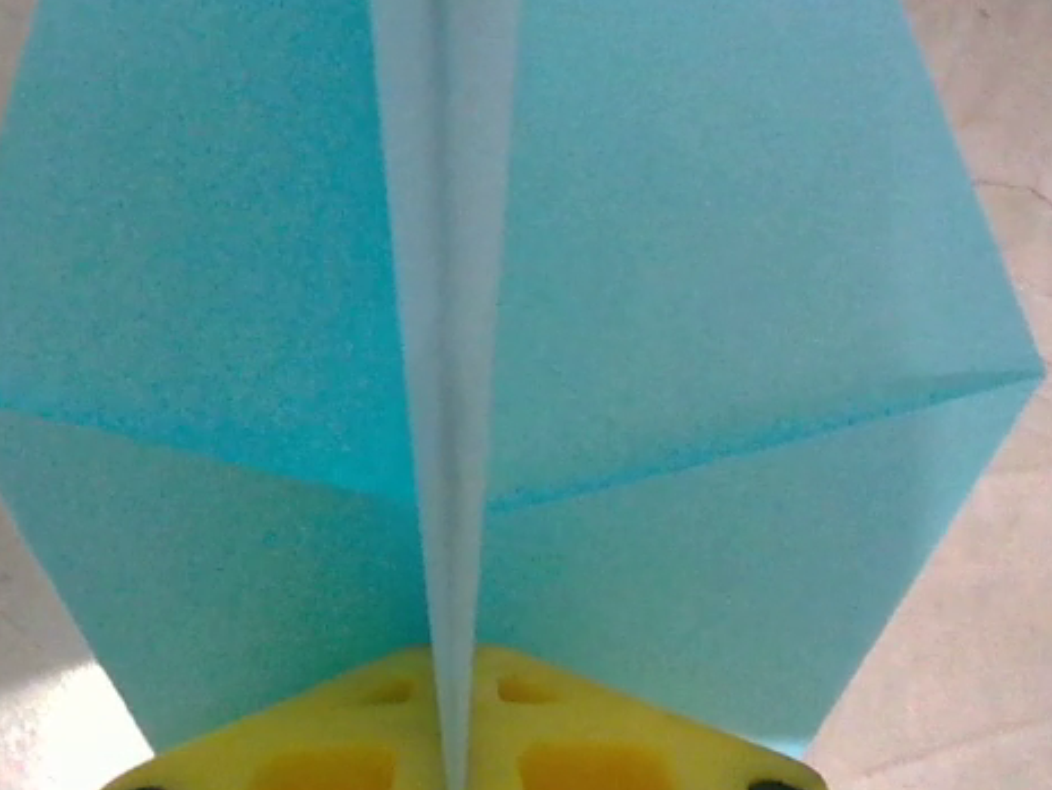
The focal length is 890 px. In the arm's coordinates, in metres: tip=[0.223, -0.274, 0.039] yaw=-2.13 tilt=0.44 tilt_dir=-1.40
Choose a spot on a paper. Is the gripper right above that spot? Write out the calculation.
Paper: pixel (507, 216)
Spot straight below the gripper: (417, 638)
Gap right in the image ≈ 0.014 m
Gap up in the image ≈ 0.049 m
Image right, in the arm's axes = (cos(yaw), sin(yaw)) = (cos(-2.13), sin(-2.13)) = (-0.531, -0.848)
Image up, in the arm's axes = (-sin(yaw), cos(yaw)) = (0.848, -0.531)
Move = gap right * image right + gap up * image up = 0.014 * (-0.531, -0.848) + 0.049 * (0.848, -0.531) = (0.034, -0.038) m
Goal = tip + move = (0.223, -0.274) + (0.034, -0.038) = (0.257, -0.312) m
Length of the move = sqrt(0.034^2 + (-0.038)^2) = 0.051 m
Lined up (within 0.02 m)? 0.051 >= 0.02, so no
